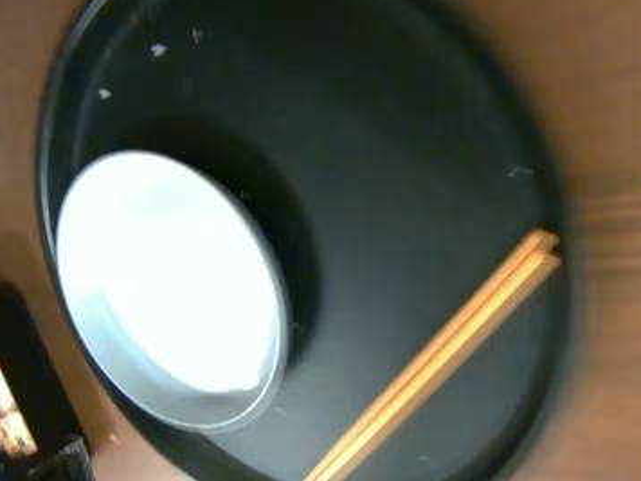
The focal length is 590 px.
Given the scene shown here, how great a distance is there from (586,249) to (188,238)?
24.1 centimetres

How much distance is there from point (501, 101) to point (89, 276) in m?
0.314

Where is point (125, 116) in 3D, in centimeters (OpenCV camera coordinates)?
(-12.4, -7.9, 38.7)

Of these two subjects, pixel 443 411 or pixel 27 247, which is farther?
pixel 27 247

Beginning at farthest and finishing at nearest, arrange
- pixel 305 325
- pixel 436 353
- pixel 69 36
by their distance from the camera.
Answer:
pixel 69 36 > pixel 305 325 > pixel 436 353

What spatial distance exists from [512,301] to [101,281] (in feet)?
0.965

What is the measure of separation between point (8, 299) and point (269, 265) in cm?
27.7

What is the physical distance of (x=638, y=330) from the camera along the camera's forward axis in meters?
0.260

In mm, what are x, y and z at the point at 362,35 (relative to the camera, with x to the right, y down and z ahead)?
(21, -101, 289)

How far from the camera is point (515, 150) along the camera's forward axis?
0.872 feet

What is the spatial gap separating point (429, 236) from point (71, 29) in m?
0.262

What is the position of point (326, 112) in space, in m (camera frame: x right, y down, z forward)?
(0.004, -0.068, 0.312)

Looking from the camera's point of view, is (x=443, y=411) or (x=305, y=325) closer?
(x=443, y=411)

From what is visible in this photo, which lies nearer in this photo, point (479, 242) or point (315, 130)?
point (479, 242)

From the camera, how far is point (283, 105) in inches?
12.79

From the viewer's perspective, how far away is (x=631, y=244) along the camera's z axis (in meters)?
0.252

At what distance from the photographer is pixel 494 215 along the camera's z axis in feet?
0.917

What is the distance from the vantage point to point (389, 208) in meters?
0.309

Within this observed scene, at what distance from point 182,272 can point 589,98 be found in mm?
270

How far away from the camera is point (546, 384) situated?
28.5 centimetres

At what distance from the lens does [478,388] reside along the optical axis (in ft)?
1.018

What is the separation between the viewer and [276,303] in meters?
0.344

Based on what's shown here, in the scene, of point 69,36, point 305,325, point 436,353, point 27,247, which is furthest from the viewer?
point 27,247
